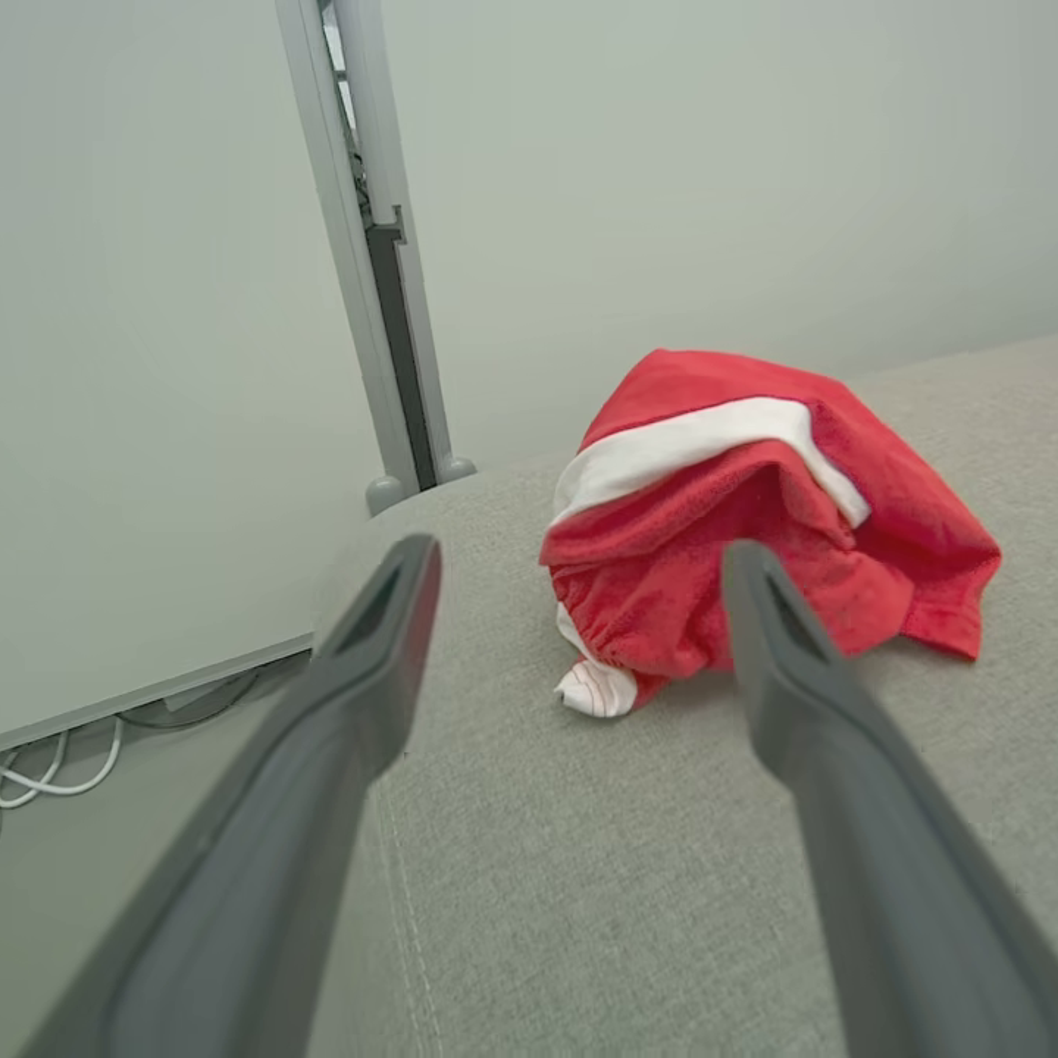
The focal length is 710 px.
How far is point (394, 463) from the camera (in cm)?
74.3
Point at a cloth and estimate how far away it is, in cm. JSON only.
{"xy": [732, 450], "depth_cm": 23.2}
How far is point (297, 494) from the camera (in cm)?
71.1
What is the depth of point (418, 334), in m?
0.693
